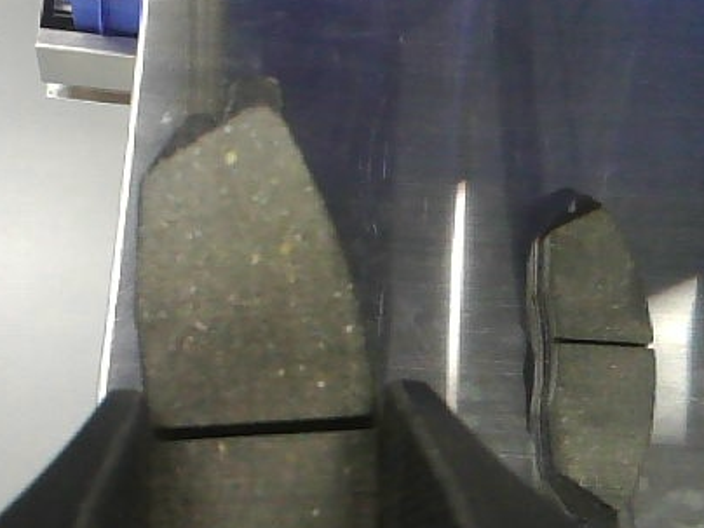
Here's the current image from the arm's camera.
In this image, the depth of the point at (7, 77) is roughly 43.6 inches.
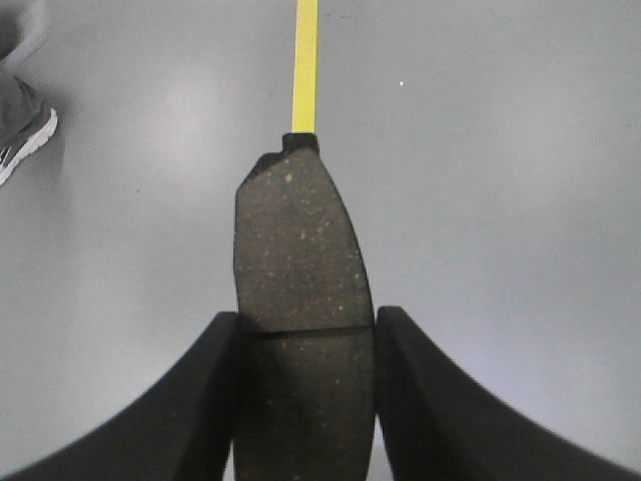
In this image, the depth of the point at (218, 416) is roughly 3.6 inches.
